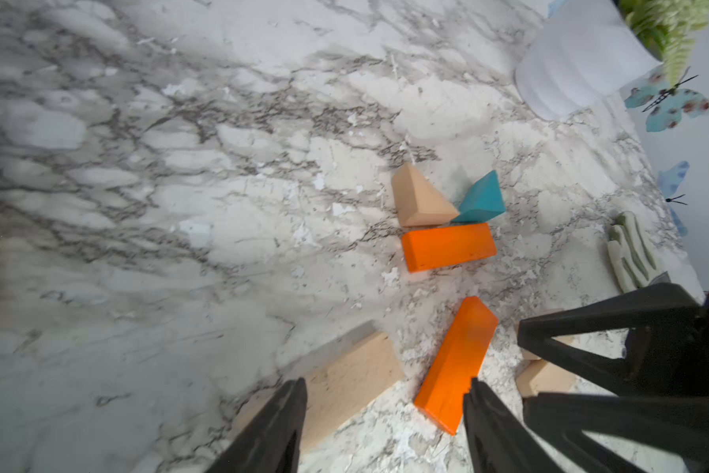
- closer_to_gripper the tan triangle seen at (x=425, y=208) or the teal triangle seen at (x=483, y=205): tan triangle
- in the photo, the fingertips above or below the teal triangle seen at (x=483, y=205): below
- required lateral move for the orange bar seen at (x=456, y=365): right
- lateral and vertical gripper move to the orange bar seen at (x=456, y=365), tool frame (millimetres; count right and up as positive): (53, -71)
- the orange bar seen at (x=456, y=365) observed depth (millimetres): 186
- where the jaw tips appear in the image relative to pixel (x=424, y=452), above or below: above
